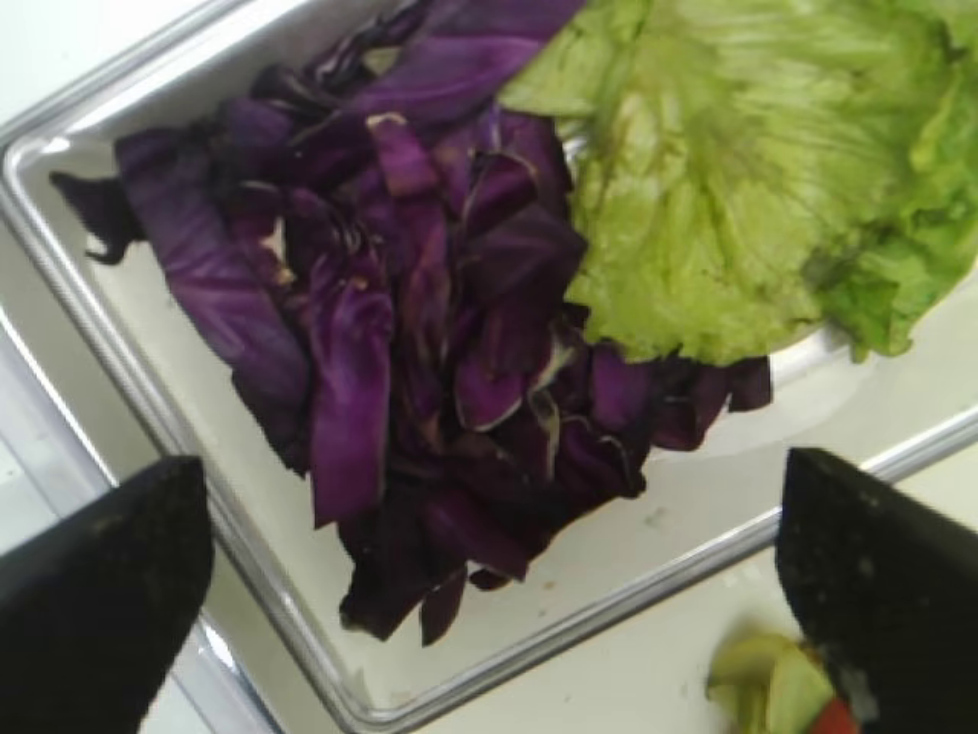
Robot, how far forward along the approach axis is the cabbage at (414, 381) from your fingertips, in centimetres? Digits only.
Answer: 4.3
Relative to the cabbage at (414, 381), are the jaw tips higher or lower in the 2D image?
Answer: lower
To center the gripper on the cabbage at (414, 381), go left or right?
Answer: left
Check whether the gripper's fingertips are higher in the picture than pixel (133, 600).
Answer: yes
